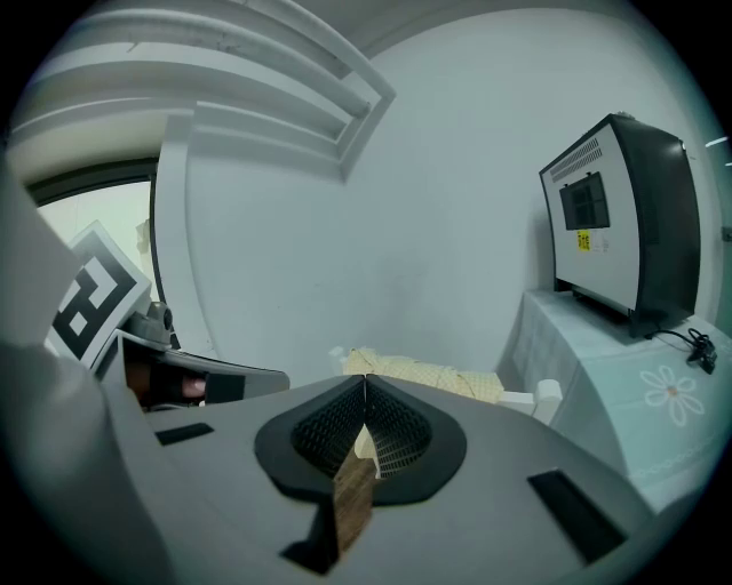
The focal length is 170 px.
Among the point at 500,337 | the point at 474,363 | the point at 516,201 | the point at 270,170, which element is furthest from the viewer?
the point at 474,363

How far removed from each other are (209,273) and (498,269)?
1.21m

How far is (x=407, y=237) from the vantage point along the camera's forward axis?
93.8cm

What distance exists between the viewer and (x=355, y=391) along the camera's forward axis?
8.7 centimetres

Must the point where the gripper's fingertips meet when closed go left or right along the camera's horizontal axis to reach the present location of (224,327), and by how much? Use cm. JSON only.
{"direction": "left", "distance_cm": 50.7}

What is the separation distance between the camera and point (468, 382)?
0.17 meters

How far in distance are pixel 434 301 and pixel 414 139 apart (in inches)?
36.32

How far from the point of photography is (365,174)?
985mm

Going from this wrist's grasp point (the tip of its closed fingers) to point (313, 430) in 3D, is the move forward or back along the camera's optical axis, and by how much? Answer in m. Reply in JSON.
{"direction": "back", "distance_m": 0.048}

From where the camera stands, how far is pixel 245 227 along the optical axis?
0.60 metres

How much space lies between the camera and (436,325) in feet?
3.14

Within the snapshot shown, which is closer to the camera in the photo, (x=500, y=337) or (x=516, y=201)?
(x=516, y=201)

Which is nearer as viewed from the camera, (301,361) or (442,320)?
(301,361)

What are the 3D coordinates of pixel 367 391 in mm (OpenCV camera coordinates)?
(2, 59, 94)

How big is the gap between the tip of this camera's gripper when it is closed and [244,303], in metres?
0.67

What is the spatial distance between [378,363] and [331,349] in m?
0.74

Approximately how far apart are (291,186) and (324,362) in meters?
0.96

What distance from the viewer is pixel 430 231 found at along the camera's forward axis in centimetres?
85.6

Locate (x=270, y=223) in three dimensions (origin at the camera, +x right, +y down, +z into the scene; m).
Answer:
(-0.426, -0.310, 0.695)

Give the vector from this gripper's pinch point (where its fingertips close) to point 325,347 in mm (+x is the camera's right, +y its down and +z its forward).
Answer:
(-207, 254, 793)

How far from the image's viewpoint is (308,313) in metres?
0.83

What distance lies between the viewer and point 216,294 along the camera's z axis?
0.51 meters

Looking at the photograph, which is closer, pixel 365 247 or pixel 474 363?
pixel 474 363

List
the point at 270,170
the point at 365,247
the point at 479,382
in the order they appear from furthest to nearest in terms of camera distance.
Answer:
the point at 365,247 → the point at 270,170 → the point at 479,382

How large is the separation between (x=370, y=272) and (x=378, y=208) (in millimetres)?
413

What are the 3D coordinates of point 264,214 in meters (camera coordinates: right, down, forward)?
(-0.448, -0.348, 0.673)

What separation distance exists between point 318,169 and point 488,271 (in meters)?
1.13
